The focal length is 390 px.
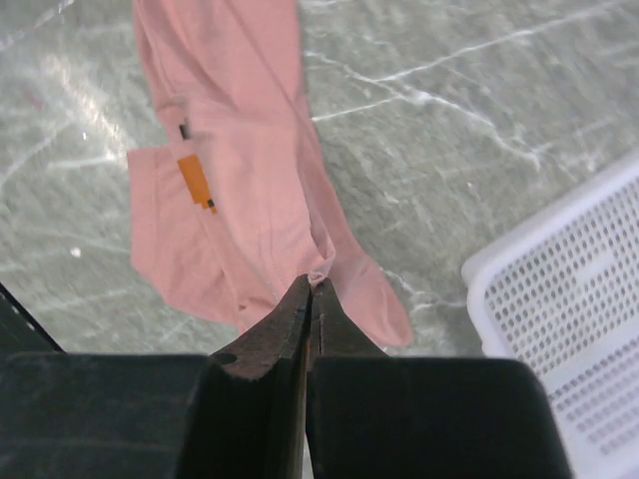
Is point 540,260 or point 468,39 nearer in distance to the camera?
point 468,39

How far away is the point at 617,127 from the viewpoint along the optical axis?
0.417 metres

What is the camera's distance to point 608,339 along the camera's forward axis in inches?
18.06

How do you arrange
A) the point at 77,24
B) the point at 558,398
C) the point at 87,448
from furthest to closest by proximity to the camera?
the point at 558,398 > the point at 77,24 > the point at 87,448

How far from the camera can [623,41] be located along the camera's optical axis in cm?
40.0

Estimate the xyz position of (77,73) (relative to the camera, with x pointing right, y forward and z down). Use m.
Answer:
(-0.219, 0.340, -0.144)

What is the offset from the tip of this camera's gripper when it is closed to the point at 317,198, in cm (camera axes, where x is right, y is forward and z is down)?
(-0.4, 22.7, -5.6)

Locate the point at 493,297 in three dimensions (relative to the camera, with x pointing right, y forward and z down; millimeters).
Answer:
(183, 430, 66)

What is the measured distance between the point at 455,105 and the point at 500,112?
49 millimetres

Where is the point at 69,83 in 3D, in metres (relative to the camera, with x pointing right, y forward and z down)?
(-0.226, 0.341, -0.135)

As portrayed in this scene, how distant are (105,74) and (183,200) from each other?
12.7 cm

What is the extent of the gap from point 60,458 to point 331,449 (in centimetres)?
2.0

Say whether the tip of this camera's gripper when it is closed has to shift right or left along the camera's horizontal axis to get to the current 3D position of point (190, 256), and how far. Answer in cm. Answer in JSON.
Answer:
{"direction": "left", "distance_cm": 12.7}

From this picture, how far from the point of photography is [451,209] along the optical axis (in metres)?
0.409

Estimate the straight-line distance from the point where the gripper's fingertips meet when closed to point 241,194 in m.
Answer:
0.237

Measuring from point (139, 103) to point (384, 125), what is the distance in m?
0.229

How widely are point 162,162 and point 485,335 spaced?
0.324m

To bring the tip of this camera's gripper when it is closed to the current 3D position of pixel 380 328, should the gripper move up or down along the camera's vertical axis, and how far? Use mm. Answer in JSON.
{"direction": "down", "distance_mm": 75}

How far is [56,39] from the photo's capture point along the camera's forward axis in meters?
0.333

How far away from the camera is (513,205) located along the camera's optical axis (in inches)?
16.45

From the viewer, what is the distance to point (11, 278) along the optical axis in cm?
36.4

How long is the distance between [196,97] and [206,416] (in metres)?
0.359

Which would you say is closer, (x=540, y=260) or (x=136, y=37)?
(x=136, y=37)

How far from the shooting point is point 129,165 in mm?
359

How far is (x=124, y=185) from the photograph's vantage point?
0.362 m

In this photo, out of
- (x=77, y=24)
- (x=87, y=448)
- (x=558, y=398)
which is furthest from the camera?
(x=558, y=398)
